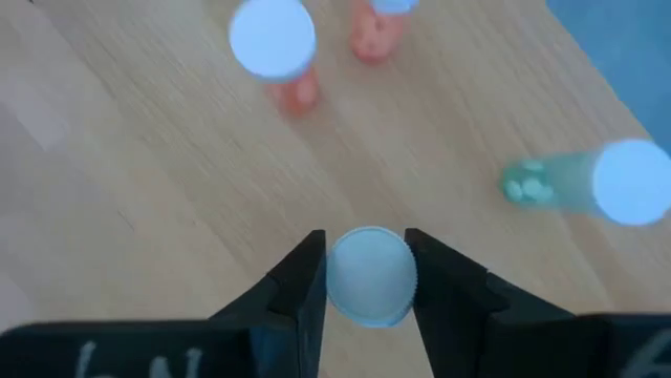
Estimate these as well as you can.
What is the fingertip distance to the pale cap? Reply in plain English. Right now, the pale cap is 2.1 centimetres from the gripper tips.
